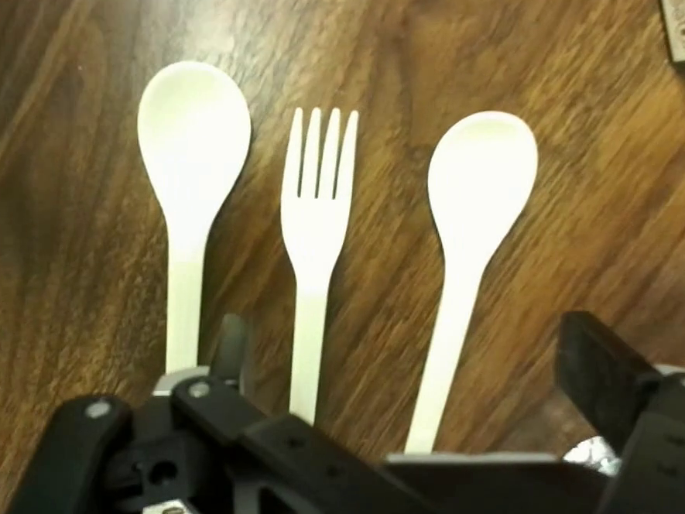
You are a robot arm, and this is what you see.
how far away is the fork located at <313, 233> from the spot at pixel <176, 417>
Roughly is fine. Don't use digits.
eleven centimetres
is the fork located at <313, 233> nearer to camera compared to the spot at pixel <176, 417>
no
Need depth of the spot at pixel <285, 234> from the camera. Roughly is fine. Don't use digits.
twenty centimetres
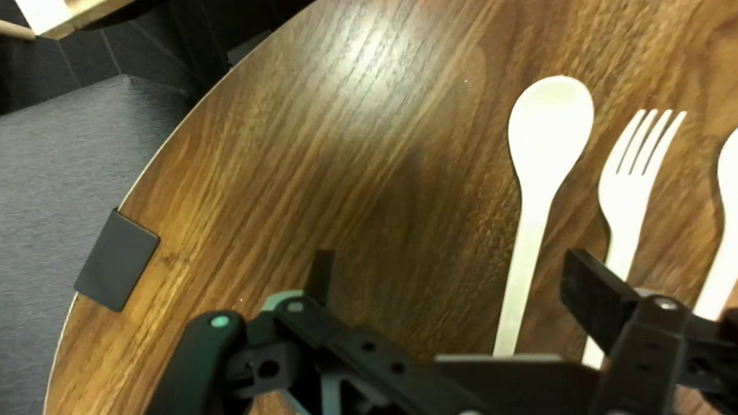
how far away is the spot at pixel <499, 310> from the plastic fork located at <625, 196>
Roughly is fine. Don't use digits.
eight centimetres
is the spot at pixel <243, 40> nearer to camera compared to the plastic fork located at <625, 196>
no
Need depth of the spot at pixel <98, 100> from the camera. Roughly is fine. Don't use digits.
eighty centimetres
